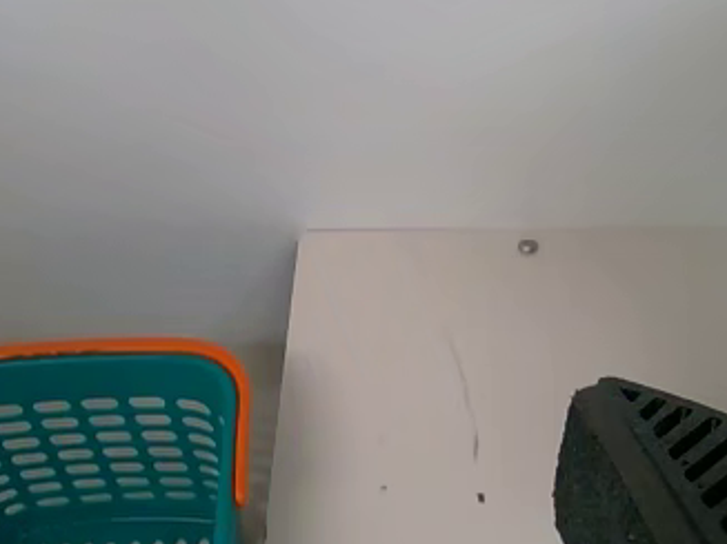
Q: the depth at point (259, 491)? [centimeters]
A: around 57.5 cm
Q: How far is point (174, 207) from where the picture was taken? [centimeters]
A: around 64.1 cm
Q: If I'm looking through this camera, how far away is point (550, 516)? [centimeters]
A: around 49.7 cm
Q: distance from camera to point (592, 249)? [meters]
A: around 0.638 m
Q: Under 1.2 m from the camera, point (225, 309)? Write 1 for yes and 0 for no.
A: 1
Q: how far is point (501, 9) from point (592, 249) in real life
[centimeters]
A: around 19.8 cm
